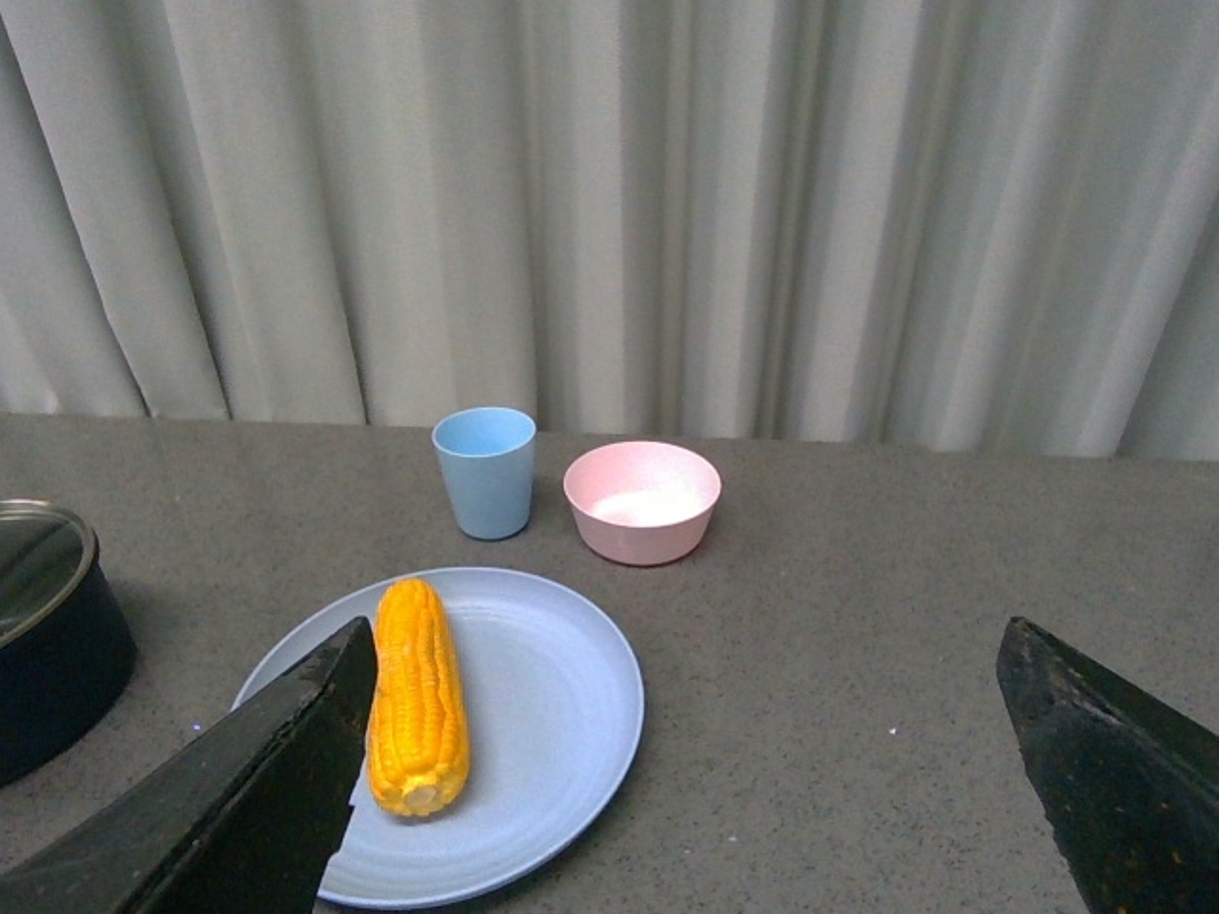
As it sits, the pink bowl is 4.2 cm tall.
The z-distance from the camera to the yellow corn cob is 36.8 cm.
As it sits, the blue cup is 8.2 cm tall.
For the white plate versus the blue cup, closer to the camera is the white plate.
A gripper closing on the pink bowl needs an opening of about 11.2 cm.
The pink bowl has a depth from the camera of 63.3 cm.
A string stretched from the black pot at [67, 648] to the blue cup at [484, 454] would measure 30.4 cm.
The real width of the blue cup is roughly 6.7 cm.
